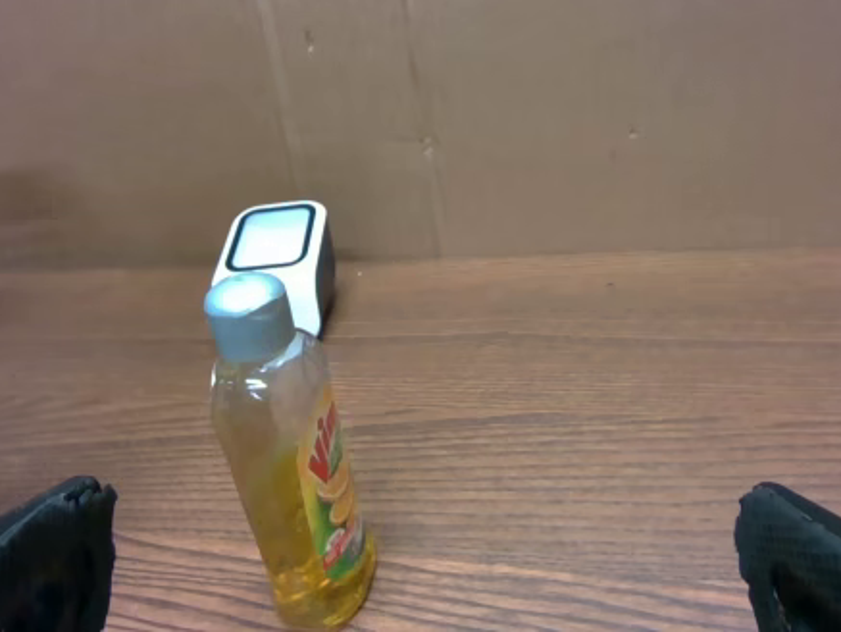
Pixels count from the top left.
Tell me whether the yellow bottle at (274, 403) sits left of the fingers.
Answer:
Yep
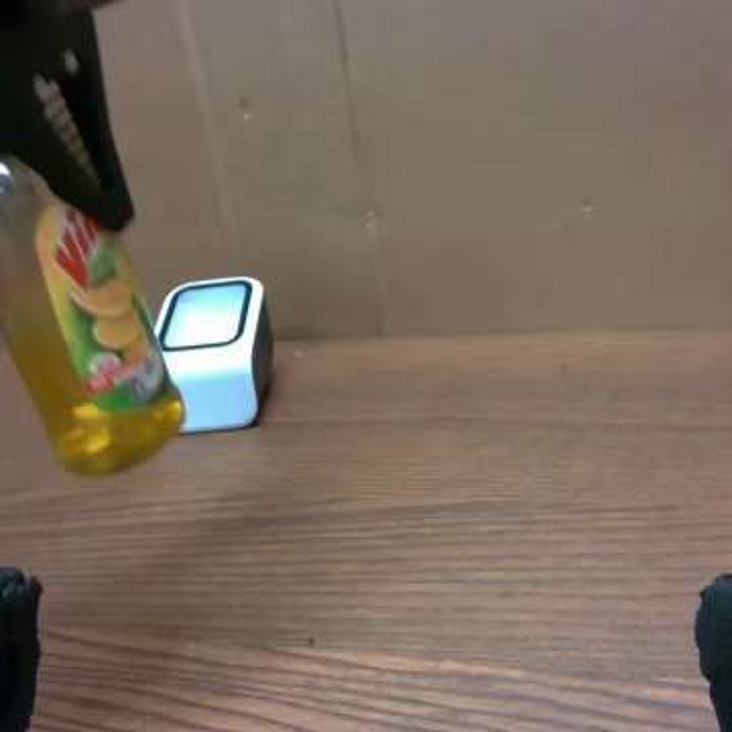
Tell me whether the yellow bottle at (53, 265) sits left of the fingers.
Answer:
Yep
